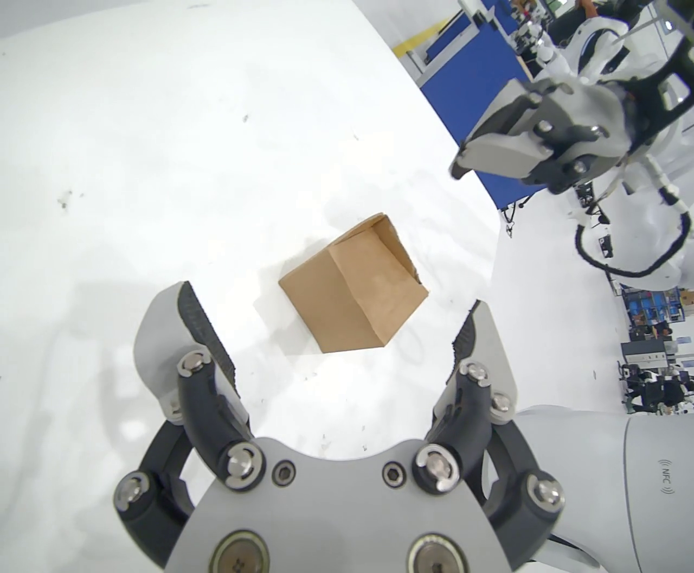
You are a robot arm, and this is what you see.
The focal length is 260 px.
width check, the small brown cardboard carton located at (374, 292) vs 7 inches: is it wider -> No.
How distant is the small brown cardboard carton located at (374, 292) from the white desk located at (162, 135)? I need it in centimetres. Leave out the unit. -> 21.5
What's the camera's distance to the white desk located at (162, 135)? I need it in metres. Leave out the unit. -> 0.204
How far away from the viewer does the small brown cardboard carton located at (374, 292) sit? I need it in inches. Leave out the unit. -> 7.7
